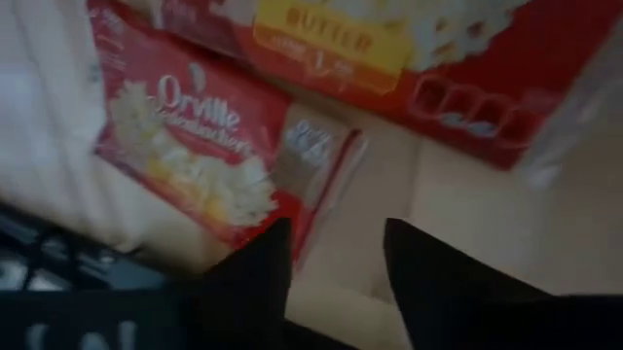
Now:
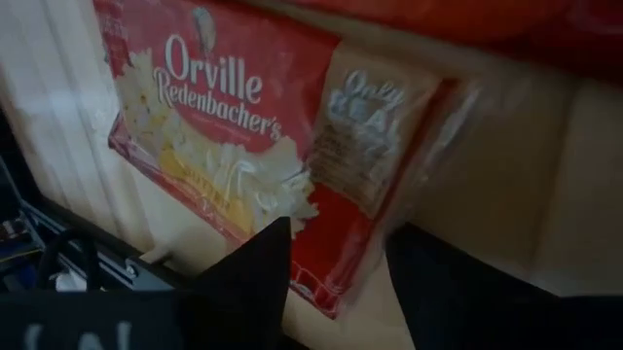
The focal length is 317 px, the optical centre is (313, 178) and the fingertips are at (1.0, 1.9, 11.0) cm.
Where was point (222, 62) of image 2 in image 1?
[208, 100]
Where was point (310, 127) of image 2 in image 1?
[272, 150]
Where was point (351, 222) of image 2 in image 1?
[299, 212]
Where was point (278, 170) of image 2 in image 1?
[249, 177]
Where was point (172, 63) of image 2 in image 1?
[165, 95]
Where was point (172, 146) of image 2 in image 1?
[159, 155]
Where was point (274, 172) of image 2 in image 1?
[245, 179]
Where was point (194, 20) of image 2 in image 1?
[188, 70]
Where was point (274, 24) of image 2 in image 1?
[249, 83]
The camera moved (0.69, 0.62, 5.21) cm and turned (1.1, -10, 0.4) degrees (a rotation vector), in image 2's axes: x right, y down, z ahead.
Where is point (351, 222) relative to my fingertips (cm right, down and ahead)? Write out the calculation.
In image 1: (299, 212)
Lens distortion: small
Without the rotation = (299, 212) rotated by (-1.1, 10, -0.4) degrees = (355, 218)
Shift in x = 355 - 351 = 4 px, too small to triangulate
Depth by eye ≈ 9.8 cm
Right of the camera = (x - centre x) * depth / focal length = (351 - 313) * 9.8 / 317 = 1.2 cm
Down from the camera = (y - centre y) * depth / focal length = (222 - 178) * 9.8 / 317 = 1.4 cm
Offset = (right, down, depth) - fingertips = (1.2, 1.4, 9.8) - (1.0, 1.9, 11.0) = (0.2, -0.5, -1.2) cm
Would closing now pinch that exact spot? yes
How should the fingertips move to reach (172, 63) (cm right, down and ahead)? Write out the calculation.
In image 1: (165, 95)
Lens distortion: small
Without the rotation = (165, 95) rotated by (-1.1, 10, -0.4) degrees = (228, 107)
Shift in x = 228 - 172 = 56 px
Pixels from centre = 228 - 313 = -85 px
Depth = (focal length * move right - pixels from centre * move ahead) / shift = (317 * 0.69 - (-85) * 5.21) / 56 = (218.73 - (-442.85)) / 56 = 661.58 / 56 = 11.8 cm
Right of the camera = (x - centre x) * depth / focal length = (172 - 313) * 11.8 / 317 = -5.2 cm
Down from the camera = (y - centre y) * depth / focal length = (63 - 178) * 11.8 / 317 = -4.3 cm
Offset = (right, down, depth) - fingertips = (-5.2, -4.3, 11.8) - (1.0, 1.9, 11.0) = (-6.2, -6.2, 0.8) cm
Would closing now pinch that exact spot? no
